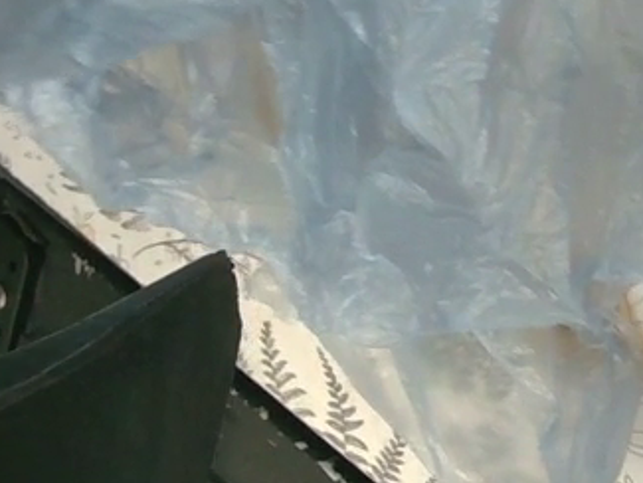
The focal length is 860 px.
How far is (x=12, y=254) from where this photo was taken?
0.463 metres

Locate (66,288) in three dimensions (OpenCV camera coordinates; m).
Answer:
(-0.122, 0.021, 0.453)

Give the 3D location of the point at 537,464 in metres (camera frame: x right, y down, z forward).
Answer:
(0.076, 0.078, 0.300)

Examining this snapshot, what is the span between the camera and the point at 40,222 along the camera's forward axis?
18.12 inches

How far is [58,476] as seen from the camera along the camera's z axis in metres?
0.094

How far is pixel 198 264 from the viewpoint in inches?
5.54

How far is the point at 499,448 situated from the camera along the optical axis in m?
0.309

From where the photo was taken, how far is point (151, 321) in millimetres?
116

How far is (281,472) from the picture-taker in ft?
1.246

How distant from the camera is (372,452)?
347 mm

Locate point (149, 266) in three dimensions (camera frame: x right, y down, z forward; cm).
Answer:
(-7.6, 1.0, 41.4)

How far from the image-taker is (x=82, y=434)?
0.322 feet
